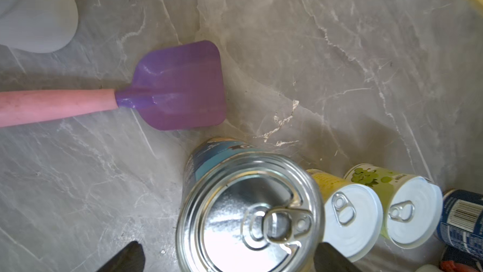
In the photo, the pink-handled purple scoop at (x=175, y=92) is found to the left of the gripper.
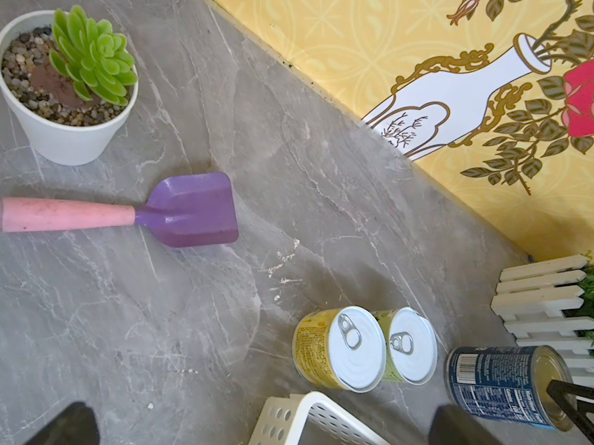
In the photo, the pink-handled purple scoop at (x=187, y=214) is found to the left of the gripper.
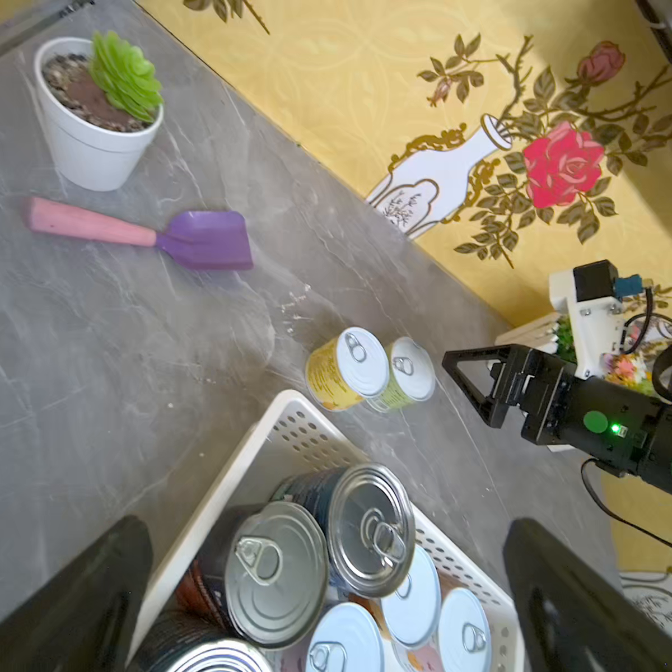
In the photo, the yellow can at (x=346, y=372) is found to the right of the gripper.
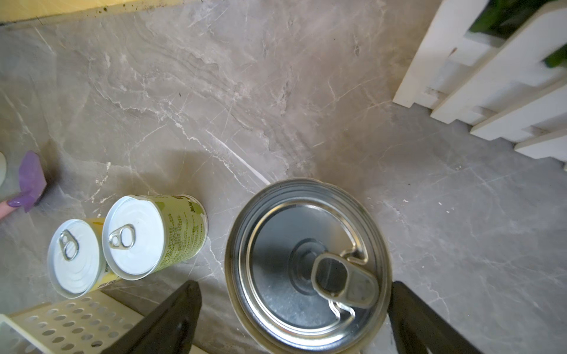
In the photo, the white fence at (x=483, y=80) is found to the right of the gripper.
